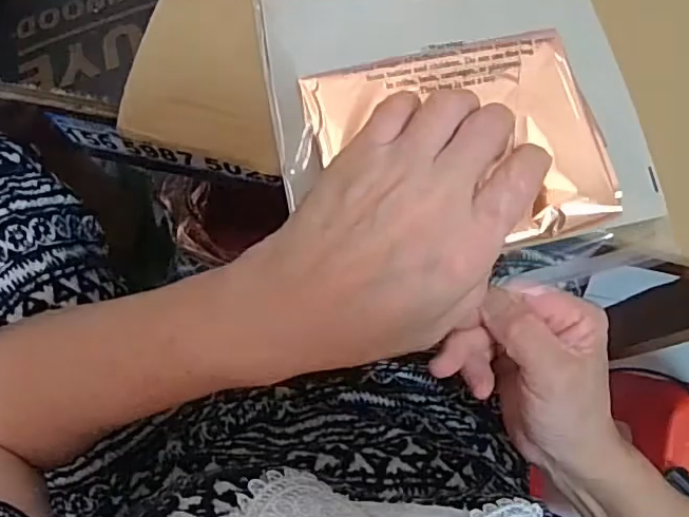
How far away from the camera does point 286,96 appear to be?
328mm

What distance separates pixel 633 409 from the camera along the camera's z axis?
720 mm

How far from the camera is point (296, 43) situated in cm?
34.5

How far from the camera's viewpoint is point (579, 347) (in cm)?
32.0

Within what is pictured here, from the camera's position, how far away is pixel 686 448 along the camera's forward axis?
25.59 inches

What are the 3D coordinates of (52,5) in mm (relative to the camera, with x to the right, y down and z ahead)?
(-186, -153, 354)

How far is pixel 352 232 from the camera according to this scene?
0.260 meters

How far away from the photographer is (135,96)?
331 mm

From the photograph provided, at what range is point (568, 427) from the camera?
311 millimetres

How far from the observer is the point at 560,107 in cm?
31.6
